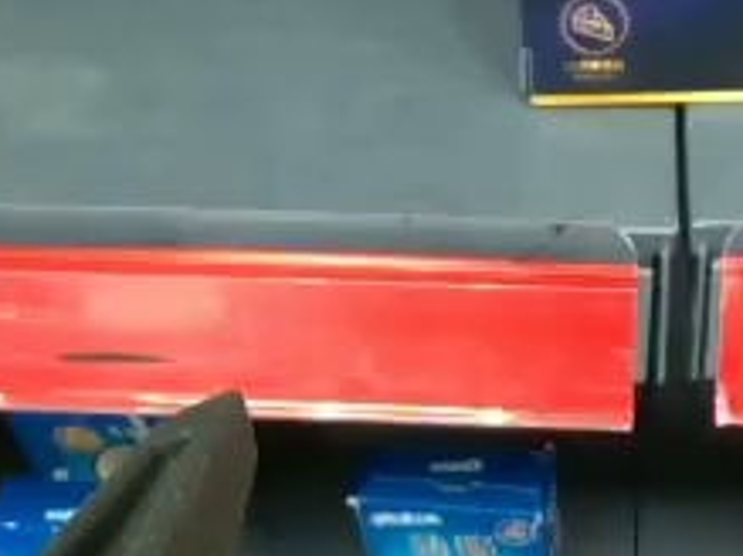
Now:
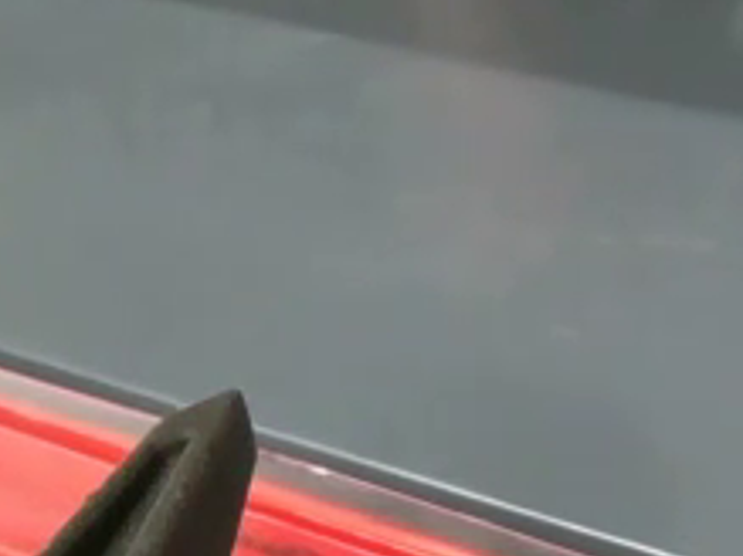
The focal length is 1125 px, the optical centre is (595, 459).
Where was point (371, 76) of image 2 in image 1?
out of view
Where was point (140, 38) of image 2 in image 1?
out of view
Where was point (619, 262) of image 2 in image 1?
out of view
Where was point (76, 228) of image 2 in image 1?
out of view
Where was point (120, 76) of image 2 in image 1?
out of view
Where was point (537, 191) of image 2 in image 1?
out of view
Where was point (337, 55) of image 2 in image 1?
out of view
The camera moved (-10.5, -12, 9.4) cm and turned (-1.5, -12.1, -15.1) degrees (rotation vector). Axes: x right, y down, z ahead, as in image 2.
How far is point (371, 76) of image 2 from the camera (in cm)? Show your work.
Match in image 1: out of view, so can't triangulate
Estimated depth ≈ 28.2 cm
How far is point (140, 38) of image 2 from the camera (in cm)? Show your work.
Match in image 1: out of view, so can't triangulate
Estimated depth ≈ 29.1 cm
